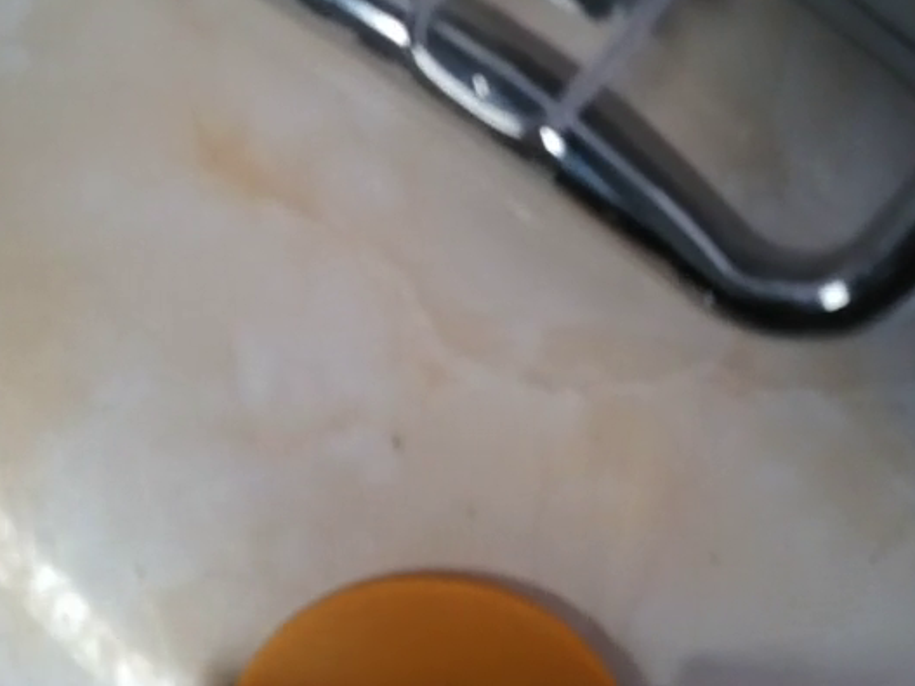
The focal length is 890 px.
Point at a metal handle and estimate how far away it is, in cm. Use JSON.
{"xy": [462, 47], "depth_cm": 8.9}
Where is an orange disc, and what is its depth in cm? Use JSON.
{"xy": [396, 641], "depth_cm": 9.3}
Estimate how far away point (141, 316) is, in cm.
10.0
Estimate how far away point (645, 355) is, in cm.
10.0
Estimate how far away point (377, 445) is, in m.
0.099
